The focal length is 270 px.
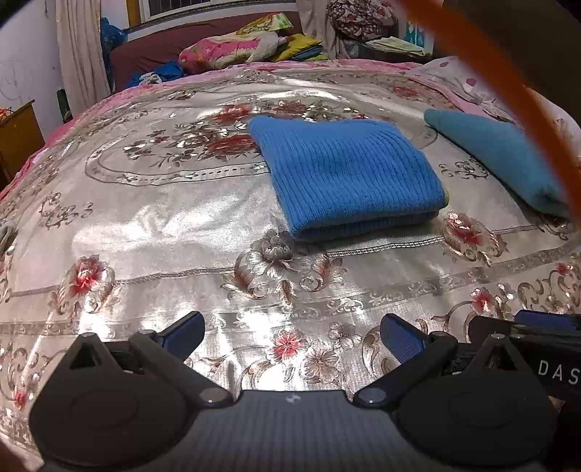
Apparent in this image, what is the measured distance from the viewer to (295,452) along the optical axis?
0.139ft

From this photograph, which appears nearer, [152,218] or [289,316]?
[289,316]

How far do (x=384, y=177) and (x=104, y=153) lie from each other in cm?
51.4

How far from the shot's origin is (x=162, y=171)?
0.351 m

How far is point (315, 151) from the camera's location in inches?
10.34

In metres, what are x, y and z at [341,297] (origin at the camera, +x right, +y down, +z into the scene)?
(0.039, 0.036, 0.207)

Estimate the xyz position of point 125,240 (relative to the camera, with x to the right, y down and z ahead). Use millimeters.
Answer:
(-184, -11, 259)

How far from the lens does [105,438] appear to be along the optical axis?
3.6cm

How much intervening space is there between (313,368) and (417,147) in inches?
15.24

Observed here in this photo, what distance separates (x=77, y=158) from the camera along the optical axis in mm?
454

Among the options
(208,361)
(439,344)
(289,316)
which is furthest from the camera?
(289,316)

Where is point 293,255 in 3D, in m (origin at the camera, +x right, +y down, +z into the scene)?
(0.001, 0.004, 0.237)

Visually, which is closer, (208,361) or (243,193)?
(208,361)

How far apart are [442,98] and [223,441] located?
97.1 centimetres

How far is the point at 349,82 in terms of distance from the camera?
0.710 m

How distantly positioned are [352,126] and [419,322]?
0.241 meters

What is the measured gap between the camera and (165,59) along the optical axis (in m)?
1.509

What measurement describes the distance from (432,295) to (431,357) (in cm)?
15.2

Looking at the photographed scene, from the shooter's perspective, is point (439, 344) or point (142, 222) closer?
point (439, 344)

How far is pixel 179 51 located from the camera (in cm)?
148.9

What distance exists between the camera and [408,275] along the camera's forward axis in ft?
0.726

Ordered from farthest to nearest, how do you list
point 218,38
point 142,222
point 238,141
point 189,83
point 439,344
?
point 218,38
point 189,83
point 238,141
point 142,222
point 439,344

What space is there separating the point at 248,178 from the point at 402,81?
2.710 ft
